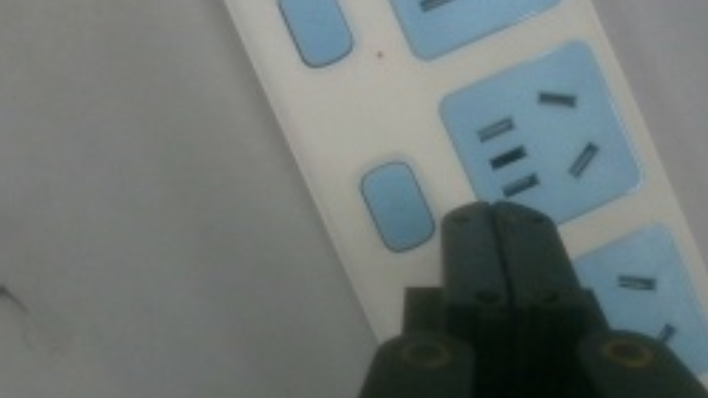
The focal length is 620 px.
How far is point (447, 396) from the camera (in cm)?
6.4
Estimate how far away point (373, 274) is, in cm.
13.1
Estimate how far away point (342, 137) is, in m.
0.13
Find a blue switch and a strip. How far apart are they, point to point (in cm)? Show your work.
Blue switch: at (399, 206), depth: about 13.0 cm
Strip: at (263, 27), depth: about 12.8 cm
Gap across the image: about 4.7 cm
Depth gap = 13.0 - 12.8 = 0.2 cm
Total distance = sqrt(gap across the image^2 + depth gap^2) = sqrt(4.7^2 + 0.2^2) = 4.7 cm
